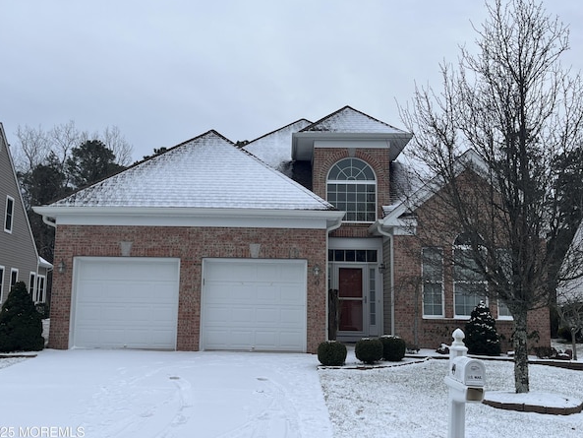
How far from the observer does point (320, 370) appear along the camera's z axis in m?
10.7

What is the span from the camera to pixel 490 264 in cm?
832

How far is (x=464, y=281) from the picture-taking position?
9462mm

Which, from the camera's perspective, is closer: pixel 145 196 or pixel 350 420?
pixel 350 420

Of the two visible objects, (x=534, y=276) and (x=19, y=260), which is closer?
(x=534, y=276)

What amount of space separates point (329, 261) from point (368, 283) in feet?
4.46

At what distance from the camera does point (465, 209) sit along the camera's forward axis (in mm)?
8340

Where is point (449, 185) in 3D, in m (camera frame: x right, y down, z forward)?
(2.48, -0.52, 8.49)

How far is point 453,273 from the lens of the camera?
30.5 ft

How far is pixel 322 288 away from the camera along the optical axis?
1342cm

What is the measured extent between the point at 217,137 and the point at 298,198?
12.2ft

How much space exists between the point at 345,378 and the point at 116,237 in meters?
6.96

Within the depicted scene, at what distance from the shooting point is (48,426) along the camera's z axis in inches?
256

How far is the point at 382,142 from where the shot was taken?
57.4ft

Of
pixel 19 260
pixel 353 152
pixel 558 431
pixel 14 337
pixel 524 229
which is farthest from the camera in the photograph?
pixel 19 260

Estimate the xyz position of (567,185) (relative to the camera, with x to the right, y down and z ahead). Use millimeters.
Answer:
(4136, -501, 8127)

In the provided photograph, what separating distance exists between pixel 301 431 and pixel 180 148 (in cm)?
1088

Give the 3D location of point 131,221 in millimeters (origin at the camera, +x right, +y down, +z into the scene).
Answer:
(-4036, 74, 13623)

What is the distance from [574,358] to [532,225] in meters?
6.99

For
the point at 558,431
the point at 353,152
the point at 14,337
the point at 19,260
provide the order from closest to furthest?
the point at 558,431, the point at 14,337, the point at 353,152, the point at 19,260

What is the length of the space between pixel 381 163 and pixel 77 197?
918 centimetres

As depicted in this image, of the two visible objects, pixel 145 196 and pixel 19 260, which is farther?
pixel 19 260

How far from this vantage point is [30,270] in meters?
26.0
